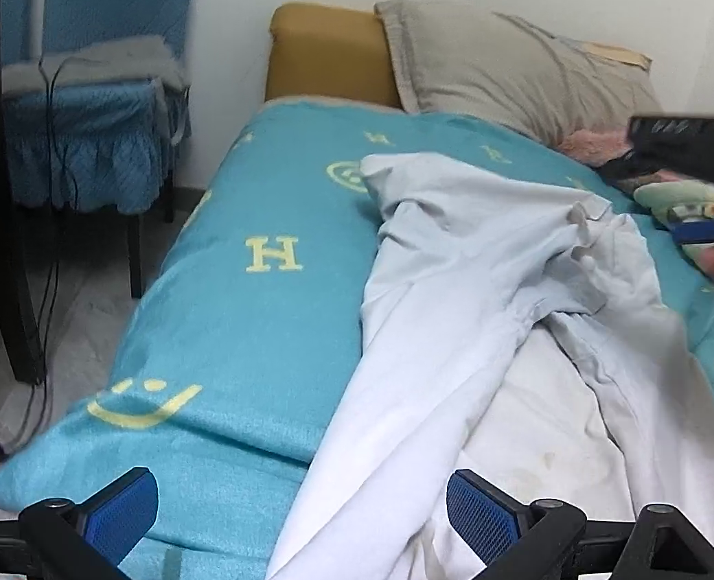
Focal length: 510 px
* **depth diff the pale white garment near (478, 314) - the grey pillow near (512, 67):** -60.4 cm
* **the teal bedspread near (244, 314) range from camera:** 32.8 cm
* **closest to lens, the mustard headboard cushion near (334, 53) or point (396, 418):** Point (396, 418)
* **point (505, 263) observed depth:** 36.7 cm
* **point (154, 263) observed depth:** 103.7 cm
